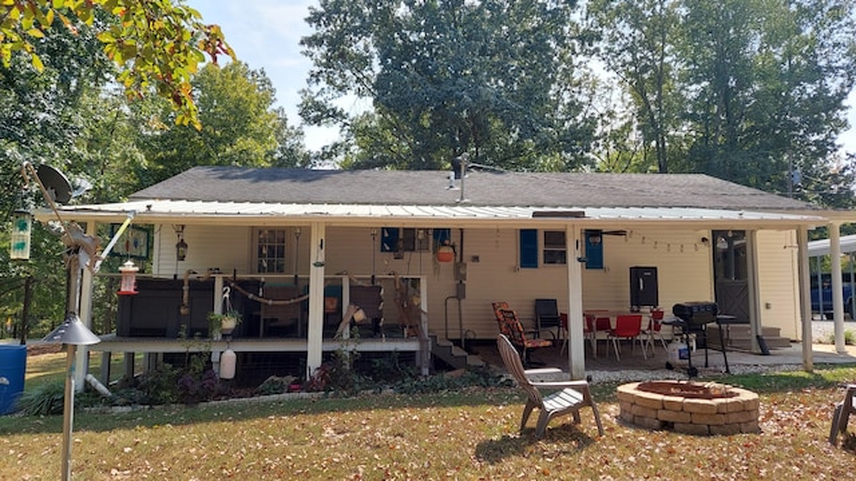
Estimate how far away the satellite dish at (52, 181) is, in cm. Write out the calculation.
Edge pixels: (40, 164), (68, 203)
True size ≈ 34.3 cm
Size in the image = sqrt((68 - 40)^2 + (203 - 164)^2) = 48 px
Focal length ≈ 540 px
Depth = focal length * true size / size in the image = 540 * 34.3 / 48 = 385.9 cm
